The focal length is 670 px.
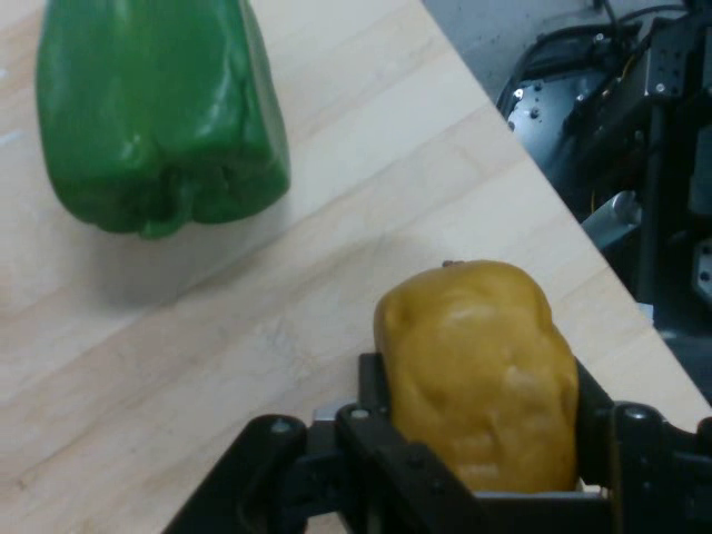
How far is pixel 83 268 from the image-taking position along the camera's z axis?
235 millimetres

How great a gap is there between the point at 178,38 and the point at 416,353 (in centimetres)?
10.6

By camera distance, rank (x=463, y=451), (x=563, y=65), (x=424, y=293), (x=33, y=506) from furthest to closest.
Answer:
(x=563, y=65) → (x=33, y=506) → (x=424, y=293) → (x=463, y=451)

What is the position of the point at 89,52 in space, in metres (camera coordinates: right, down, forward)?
(-0.071, -0.057, 0.181)

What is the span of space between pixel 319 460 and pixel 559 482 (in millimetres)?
57

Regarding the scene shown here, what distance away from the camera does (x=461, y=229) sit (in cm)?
24.0

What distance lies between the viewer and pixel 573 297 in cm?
23.7

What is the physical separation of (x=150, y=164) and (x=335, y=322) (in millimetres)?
86

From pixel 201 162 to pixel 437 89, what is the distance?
4.11 inches

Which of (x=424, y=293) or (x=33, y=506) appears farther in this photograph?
(x=33, y=506)

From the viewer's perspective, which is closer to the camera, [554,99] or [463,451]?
[463,451]

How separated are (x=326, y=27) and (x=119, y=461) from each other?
170mm

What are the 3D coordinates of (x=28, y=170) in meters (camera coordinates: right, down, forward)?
(-0.116, -0.034, 0.240)

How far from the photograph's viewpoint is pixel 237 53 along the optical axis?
18.6cm

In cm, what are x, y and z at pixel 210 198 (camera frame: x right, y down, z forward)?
(-4.5, -2.1, 20.8)

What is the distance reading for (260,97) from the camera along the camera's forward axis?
192 millimetres

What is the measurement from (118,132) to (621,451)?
140 millimetres

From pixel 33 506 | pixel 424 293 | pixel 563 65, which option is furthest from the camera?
pixel 563 65

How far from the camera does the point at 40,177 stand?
0.786 feet

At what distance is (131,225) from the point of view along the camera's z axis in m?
0.20

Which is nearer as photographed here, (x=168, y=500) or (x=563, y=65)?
(x=168, y=500)

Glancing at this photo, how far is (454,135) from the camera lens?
0.808 ft

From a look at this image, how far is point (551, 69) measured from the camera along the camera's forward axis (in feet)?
2.29
